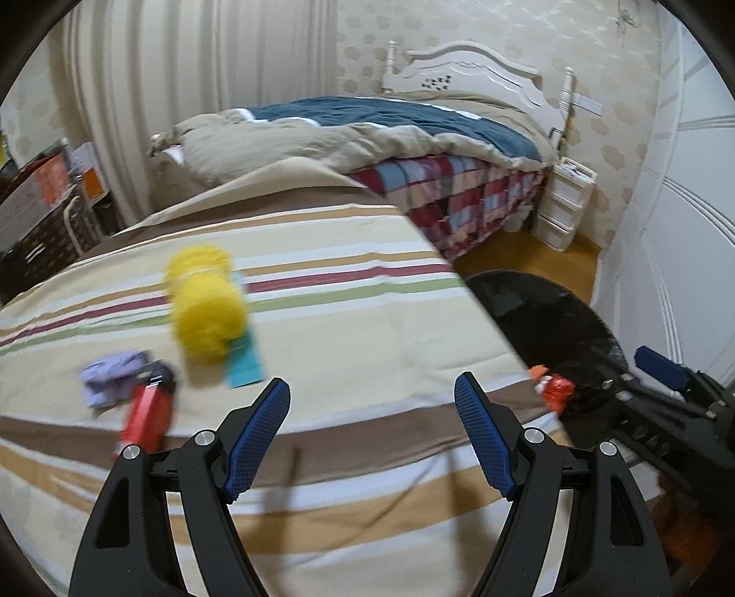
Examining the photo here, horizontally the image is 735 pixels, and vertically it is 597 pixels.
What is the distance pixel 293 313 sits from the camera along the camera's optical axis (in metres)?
0.192

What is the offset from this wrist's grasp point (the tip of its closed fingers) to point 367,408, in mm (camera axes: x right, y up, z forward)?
(-1, -19, 15)

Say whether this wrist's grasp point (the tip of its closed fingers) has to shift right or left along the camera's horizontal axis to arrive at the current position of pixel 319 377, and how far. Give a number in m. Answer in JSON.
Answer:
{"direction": "left", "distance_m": 0.028}

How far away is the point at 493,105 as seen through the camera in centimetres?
134.5

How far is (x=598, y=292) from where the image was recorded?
1.190 metres

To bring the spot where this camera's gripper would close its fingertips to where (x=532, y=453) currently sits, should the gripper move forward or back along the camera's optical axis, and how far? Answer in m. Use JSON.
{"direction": "back", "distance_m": 0.067}

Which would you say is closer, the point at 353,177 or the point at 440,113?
the point at 353,177

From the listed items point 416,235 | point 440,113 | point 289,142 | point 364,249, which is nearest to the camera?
point 364,249

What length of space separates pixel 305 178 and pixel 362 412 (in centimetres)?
27.2

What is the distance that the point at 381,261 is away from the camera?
9.35 inches

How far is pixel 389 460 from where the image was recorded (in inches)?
4.96

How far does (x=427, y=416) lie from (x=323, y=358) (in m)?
0.070

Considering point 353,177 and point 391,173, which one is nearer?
point 353,177

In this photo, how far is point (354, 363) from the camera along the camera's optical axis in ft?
0.548

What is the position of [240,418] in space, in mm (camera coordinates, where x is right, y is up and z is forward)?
(-43, -36, 82)

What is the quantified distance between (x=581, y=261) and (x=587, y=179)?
0.553m

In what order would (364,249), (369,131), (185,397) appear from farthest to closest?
1. (369,131)
2. (364,249)
3. (185,397)

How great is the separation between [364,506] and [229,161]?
0.509 m

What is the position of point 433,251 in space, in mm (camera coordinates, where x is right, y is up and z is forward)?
(61, 53, 256)

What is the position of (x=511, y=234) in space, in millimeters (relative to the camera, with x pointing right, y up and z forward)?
(895, 464, 1579)

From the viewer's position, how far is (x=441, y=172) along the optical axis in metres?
0.608

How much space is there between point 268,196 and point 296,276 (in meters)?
0.149

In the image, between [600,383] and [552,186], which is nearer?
[600,383]

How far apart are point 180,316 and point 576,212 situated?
6.298 ft

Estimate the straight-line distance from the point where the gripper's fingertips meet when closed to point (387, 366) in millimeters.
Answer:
37

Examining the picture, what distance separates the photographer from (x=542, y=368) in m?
0.362

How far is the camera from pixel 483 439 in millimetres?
83
